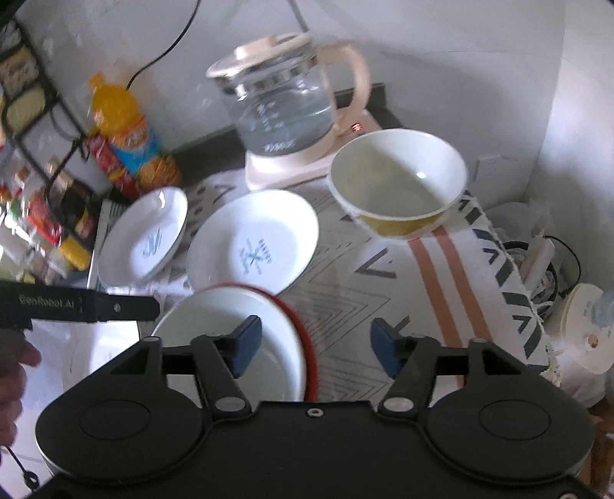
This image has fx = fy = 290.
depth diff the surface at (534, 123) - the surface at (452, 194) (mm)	311
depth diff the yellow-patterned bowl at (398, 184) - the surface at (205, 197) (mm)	-94
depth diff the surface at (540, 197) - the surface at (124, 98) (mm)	411
